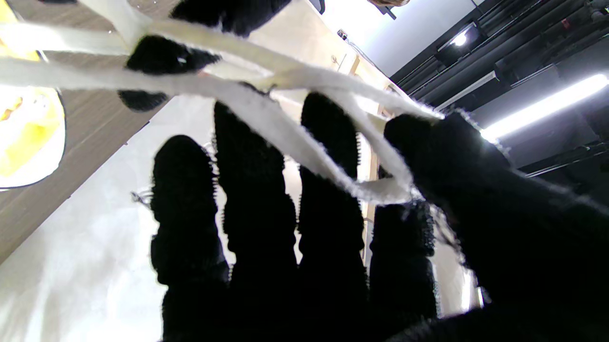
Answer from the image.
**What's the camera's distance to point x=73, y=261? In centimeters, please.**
About 35 cm.

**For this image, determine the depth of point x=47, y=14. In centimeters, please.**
16 cm or so.

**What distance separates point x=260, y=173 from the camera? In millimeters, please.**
Close to 82 mm.

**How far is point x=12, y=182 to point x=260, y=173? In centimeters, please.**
approx 18 cm

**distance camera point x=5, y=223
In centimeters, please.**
Somewhere near 27 cm.

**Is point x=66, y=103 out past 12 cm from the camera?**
Yes

